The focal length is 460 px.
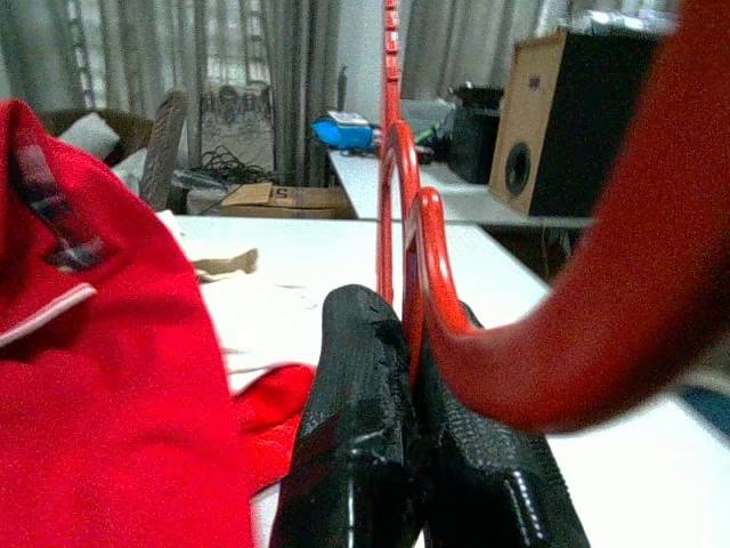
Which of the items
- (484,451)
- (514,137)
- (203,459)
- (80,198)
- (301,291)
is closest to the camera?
(484,451)

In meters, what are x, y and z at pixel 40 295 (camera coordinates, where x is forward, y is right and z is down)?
(0.278, -0.196, 0.016)

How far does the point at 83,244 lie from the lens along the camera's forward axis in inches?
12.26

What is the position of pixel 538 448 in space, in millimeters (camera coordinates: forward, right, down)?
(62, 23, 24)

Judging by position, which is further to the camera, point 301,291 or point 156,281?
point 301,291

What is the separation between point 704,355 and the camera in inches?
1.66

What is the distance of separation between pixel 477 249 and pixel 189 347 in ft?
1.800

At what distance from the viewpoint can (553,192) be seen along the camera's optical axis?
0.898m

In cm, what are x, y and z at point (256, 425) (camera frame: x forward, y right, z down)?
(29.9, -7.1, 10.1)

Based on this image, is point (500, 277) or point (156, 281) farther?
point (500, 277)

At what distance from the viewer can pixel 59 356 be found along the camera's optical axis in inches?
10.84

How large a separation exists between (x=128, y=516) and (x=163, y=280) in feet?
0.522

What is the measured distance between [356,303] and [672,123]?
56 mm

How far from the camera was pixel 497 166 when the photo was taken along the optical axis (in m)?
1.061

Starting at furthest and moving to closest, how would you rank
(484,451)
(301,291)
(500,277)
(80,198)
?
(500,277), (301,291), (80,198), (484,451)

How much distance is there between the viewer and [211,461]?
0.245 meters

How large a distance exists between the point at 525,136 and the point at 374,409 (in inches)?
38.22

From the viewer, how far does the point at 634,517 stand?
0.296m

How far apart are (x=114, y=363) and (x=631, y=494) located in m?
0.349

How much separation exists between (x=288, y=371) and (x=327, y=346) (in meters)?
0.271

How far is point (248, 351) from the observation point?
0.333 m

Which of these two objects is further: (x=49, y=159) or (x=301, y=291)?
(x=301, y=291)

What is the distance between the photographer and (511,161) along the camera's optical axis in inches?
39.13
